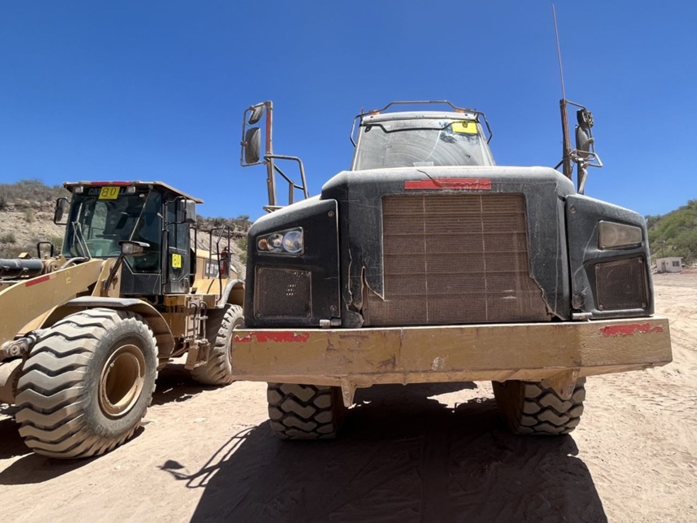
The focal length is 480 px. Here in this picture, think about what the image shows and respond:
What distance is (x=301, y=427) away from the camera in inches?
161

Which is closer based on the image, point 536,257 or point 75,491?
point 536,257

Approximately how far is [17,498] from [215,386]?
3.58m

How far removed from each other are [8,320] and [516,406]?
4284 millimetres

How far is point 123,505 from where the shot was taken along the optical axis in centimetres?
355

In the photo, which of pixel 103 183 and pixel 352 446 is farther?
pixel 103 183

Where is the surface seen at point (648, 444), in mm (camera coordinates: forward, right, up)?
(3811, 2499, -1516)

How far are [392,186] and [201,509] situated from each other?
249 centimetres

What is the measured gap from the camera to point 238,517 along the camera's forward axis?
3.20 metres

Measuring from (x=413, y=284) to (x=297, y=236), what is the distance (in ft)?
2.18

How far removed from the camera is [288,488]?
3.49 metres

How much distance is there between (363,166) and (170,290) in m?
3.55

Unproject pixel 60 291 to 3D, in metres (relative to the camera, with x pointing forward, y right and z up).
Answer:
(5.07, -2.78, -0.28)

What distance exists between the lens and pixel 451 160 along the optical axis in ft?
13.2

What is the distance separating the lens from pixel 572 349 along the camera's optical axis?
6.92 ft

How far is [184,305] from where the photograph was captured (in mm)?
6600

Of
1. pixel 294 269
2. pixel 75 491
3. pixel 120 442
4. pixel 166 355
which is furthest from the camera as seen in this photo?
pixel 166 355

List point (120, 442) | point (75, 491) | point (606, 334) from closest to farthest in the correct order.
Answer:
1. point (606, 334)
2. point (75, 491)
3. point (120, 442)

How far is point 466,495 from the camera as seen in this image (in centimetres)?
320

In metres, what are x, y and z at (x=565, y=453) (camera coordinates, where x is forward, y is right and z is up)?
(3.68, 1.71, -1.51)

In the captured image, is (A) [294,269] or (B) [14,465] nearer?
(A) [294,269]

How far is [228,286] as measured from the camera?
25.5 ft

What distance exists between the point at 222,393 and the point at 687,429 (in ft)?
18.2
